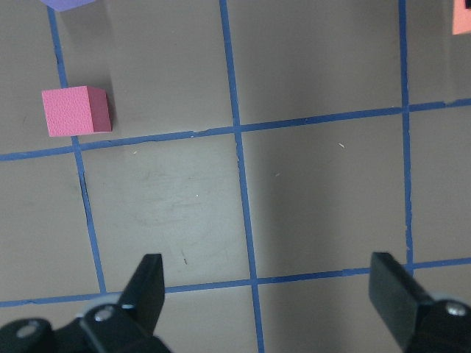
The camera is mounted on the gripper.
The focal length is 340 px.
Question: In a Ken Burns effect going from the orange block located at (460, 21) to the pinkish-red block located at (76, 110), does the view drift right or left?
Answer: Left

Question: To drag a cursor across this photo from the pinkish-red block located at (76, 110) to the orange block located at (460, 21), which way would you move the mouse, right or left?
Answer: Right

